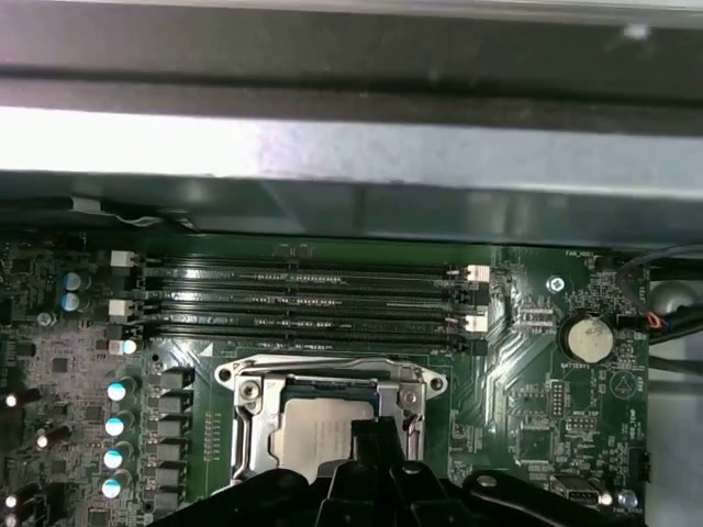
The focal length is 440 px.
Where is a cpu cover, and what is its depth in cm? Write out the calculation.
Pixel: (331, 379)
Endpoints: (232, 419), (426, 411)
Size in pixels = √((426 - 232)² + (419 - 411)²) = 194 px
Real size ≈ 8.4 cm
Depth = focal length × real size / size in pixels = 440 × 8.4 / 194 = 19.1 cm
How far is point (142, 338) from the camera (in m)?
0.19
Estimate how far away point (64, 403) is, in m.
0.19
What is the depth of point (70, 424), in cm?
19.2
